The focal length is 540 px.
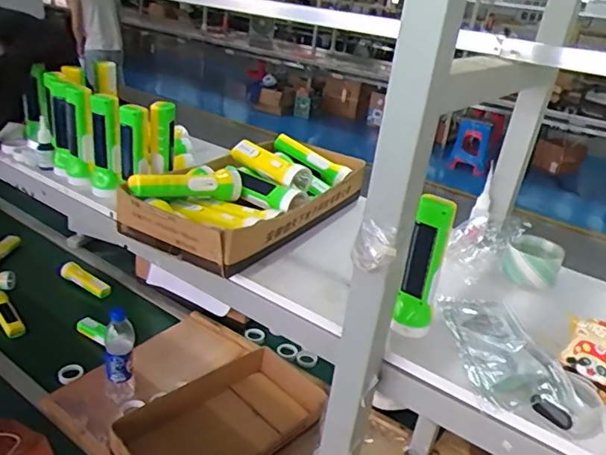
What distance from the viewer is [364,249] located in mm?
547

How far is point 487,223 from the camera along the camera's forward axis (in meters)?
0.900

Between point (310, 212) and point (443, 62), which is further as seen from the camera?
point (310, 212)

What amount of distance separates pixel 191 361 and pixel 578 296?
39.54 inches

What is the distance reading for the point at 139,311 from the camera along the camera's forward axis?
1.685m

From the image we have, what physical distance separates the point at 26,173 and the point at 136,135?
36.1 centimetres

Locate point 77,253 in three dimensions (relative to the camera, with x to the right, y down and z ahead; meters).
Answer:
(-0.828, 0.095, 2.001)

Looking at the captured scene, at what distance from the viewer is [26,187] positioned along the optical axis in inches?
42.45

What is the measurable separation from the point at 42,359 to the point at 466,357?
121.6 centimetres

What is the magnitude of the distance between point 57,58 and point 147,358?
0.776 metres

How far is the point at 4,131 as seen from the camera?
1.191 meters

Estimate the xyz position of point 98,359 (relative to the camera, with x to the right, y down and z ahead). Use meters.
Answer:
(-0.521, 0.336, 1.384)

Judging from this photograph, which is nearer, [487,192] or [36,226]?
[487,192]

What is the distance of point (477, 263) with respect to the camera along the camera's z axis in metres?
0.821

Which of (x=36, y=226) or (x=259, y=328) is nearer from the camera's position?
(x=259, y=328)

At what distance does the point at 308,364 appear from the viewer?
1.454 metres

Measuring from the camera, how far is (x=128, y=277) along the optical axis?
1742mm

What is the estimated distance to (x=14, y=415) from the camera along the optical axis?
112.1 centimetres

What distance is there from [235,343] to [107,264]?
2.152ft

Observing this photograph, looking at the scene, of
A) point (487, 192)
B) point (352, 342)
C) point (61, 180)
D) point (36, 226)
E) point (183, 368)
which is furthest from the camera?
point (36, 226)

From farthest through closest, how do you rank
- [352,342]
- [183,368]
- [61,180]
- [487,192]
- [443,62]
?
1. [183,368]
2. [61,180]
3. [487,192]
4. [352,342]
5. [443,62]

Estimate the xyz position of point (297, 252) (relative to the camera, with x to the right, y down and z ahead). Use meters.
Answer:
(-0.008, 0.039, 0.855)

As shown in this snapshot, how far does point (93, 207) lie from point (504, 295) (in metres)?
0.682
